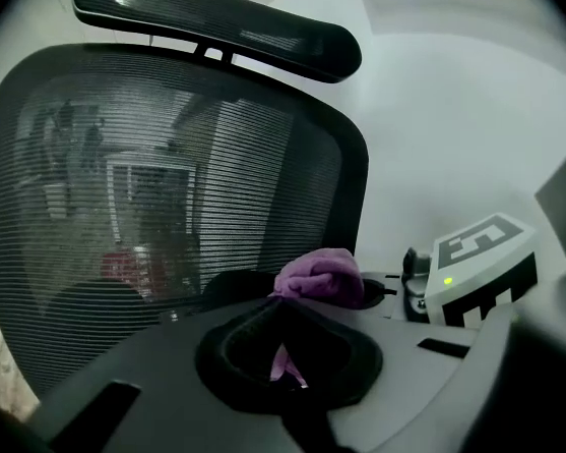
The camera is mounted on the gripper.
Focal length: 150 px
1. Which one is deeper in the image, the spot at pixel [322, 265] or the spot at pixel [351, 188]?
spot at pixel [351, 188]
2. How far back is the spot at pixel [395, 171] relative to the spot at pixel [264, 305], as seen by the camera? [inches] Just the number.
7.1
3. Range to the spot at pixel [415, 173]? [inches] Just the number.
9.8
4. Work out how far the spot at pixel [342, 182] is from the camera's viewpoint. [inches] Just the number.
9.2
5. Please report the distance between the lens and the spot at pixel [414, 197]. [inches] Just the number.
10.0
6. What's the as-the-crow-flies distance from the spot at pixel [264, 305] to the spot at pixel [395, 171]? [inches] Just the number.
14.0
